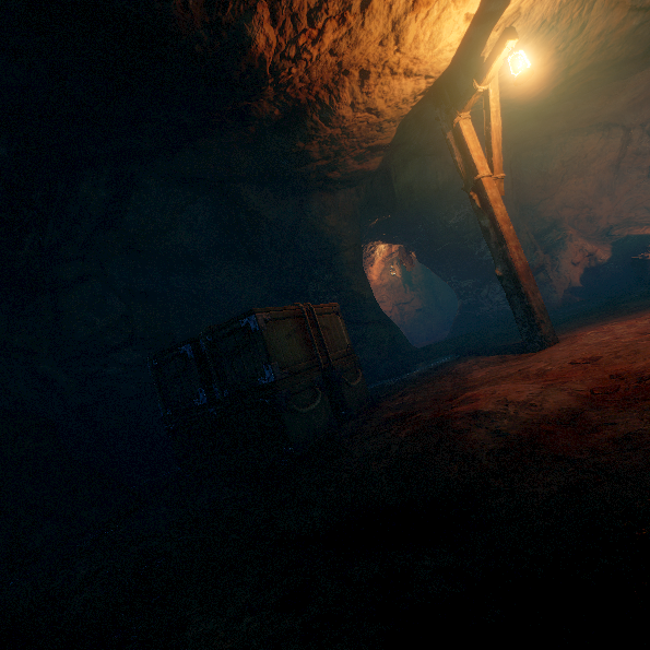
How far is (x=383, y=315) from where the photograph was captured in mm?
9338

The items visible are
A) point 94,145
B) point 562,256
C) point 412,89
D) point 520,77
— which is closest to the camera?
point 520,77

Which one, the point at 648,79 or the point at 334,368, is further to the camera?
the point at 648,79

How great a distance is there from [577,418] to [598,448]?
1.63 ft

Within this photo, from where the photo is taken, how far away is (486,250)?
38.4 feet

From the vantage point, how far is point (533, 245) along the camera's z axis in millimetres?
11344

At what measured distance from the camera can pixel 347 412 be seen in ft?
15.6

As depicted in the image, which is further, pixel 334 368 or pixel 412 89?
pixel 412 89

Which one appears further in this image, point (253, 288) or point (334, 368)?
point (253, 288)

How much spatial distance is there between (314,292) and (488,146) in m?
5.34

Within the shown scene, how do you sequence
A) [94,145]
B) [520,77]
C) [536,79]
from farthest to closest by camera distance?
[536,79], [94,145], [520,77]

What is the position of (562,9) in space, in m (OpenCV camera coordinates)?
(3.70, -4.92, 5.47)

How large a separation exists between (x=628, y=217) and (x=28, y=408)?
1808cm

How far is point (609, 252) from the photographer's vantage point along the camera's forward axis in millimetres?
12081

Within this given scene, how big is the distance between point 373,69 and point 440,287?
1689cm

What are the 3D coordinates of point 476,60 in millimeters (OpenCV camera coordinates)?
(2409, -4188, 5555)

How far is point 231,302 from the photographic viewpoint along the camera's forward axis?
834 cm

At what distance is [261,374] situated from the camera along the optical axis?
3921mm

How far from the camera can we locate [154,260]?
7.54 metres

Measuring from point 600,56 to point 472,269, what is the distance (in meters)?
7.17

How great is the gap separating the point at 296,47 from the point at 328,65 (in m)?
0.55

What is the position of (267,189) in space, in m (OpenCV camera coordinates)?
(-1.36, -3.20, 8.26)

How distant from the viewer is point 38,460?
3798 mm
